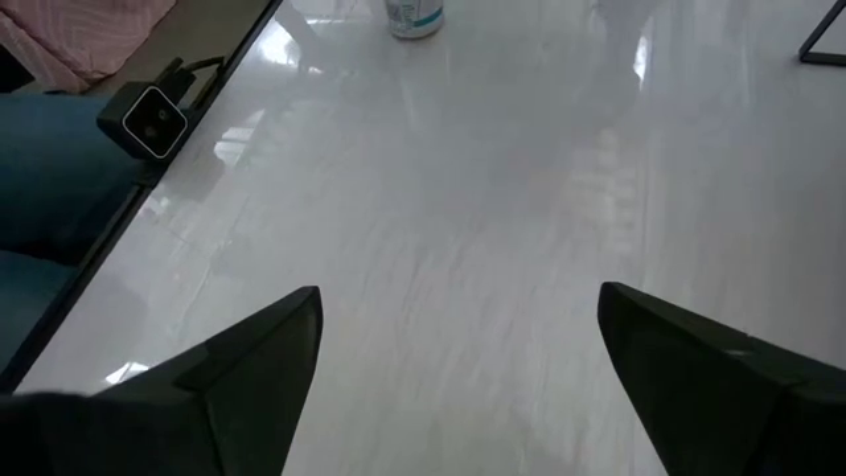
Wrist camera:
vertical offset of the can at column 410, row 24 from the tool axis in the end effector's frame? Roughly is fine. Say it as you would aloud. up: ten centimetres
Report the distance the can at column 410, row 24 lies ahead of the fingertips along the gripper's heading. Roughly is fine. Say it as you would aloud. thirty-three centimetres
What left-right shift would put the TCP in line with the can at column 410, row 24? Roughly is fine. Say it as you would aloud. left: two centimetres
